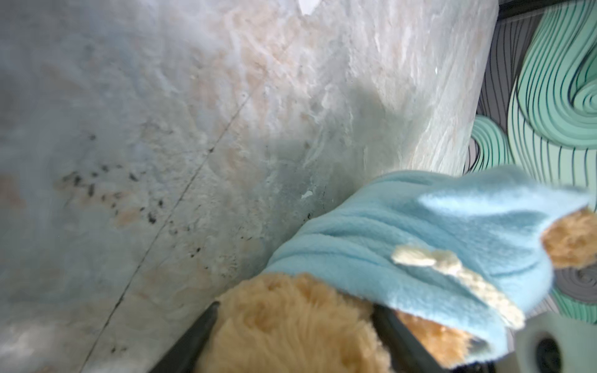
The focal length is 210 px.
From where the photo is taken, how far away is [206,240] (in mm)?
108

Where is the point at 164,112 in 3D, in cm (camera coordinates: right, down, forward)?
(-5.4, -3.1, 8.7)

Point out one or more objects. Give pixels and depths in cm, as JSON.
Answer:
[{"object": "shirt", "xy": [403, 226], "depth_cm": 9.5}]

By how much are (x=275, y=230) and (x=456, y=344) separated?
0.099 m

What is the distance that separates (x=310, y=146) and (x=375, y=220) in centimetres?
6.9

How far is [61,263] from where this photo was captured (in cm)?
7.4

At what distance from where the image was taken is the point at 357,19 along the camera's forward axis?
0.158 metres

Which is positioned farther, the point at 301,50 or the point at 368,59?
the point at 368,59

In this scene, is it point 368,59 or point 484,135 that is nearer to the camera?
point 368,59

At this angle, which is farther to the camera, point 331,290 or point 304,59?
point 304,59

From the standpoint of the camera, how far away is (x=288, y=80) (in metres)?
0.125

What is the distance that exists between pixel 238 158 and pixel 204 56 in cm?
4.5

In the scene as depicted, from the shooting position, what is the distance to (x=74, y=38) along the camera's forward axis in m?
0.068

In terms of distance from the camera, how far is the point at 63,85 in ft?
0.223

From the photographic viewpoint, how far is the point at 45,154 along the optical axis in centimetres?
6.8

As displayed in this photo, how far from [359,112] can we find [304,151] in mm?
71

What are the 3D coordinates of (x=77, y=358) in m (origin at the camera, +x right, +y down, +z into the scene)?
(-0.084, 0.061, 0.081)

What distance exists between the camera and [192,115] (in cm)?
9.4
